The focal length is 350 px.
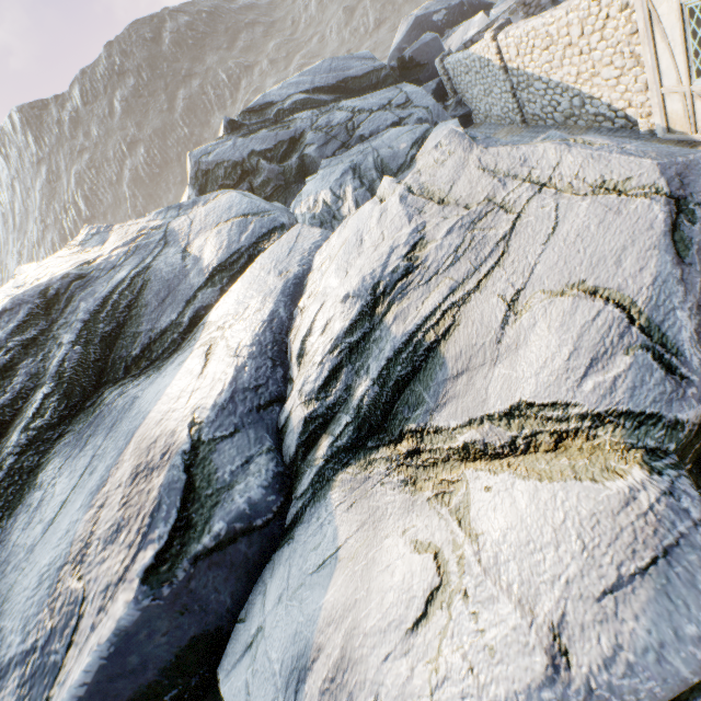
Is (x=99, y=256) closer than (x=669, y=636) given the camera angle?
No

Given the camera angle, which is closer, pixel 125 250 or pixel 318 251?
pixel 318 251

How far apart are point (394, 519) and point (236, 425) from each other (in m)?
2.51

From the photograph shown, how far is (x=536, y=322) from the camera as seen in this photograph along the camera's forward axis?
2766mm

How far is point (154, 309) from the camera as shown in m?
8.87

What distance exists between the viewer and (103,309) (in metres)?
8.76

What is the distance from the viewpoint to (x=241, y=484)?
3.85 meters

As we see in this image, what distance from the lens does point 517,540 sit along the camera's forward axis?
83.7 inches

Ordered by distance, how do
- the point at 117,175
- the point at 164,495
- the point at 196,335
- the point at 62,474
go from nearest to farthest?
the point at 164,495
the point at 62,474
the point at 196,335
the point at 117,175

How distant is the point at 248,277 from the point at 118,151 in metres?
90.6

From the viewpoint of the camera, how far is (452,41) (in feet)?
68.1

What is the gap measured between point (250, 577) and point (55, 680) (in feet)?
5.99

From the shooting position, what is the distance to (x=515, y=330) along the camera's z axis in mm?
2873

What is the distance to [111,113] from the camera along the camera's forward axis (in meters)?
76.3

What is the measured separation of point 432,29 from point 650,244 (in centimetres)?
2971

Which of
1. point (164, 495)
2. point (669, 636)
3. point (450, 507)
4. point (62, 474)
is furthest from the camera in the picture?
point (62, 474)

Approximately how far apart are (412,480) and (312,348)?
216cm

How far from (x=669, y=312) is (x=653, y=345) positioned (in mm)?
222

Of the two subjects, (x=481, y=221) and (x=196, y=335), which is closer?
(x=481, y=221)

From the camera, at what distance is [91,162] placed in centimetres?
7531

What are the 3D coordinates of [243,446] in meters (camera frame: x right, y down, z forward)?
(-1.32, 1.18, 4.32)

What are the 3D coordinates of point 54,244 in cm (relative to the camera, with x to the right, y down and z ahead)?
(-6493, -2316, 7681)

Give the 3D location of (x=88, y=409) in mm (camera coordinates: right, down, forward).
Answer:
(-5470, 1222, 7309)
